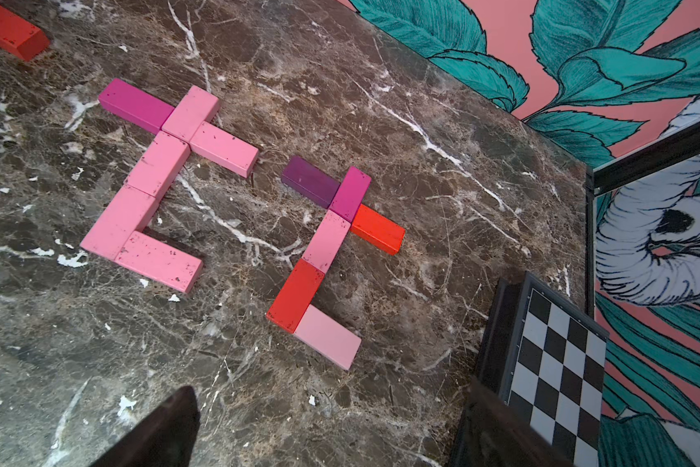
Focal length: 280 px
The estimated length of the pale pink block at 318,331 is 59 millimeters.
Edge to edge, the magenta block at 129,103 spans 31 millimeters.
The true width of the red foot block at 288,308 is 29 millimeters.
From the viewpoint of this photo, the pale pink block at 318,331 is 259 millimeters away.
